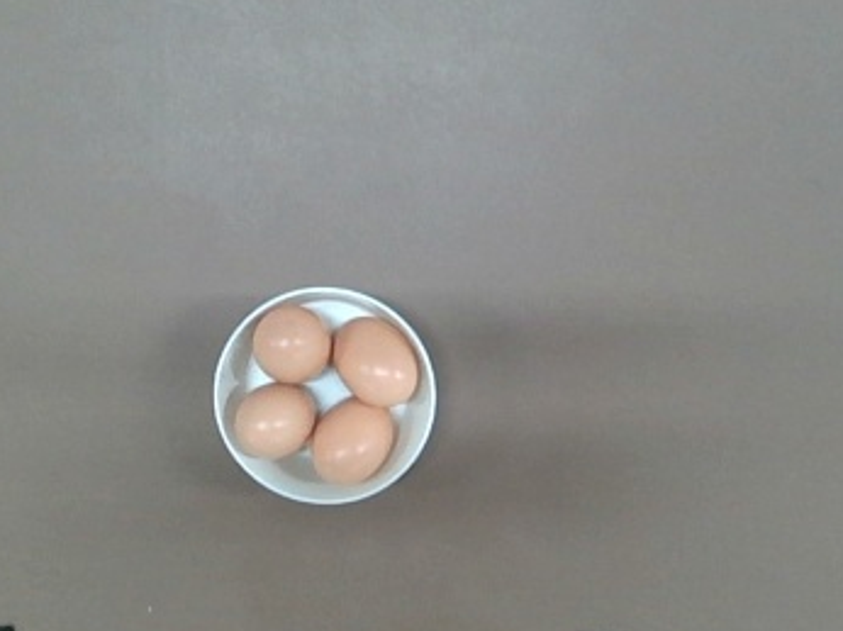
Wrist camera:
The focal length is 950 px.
**If the robot shifts sideways to the camera's left, does it go toward or away from the bowl near (293, 478)?
1. away from
2. toward**
2

**Suppose the image were accidentally flipped left-to-right. On which side of centre would the bowl near (293, 478) then be, right or left?
1. left
2. right**
2

**With the egg near (373, 356) in the right hand and the bowl near (293, 478) in the left, each pinched across its width, which hand has the larger gap between its fingers, right arm or left arm?
1. right arm
2. left arm**
2

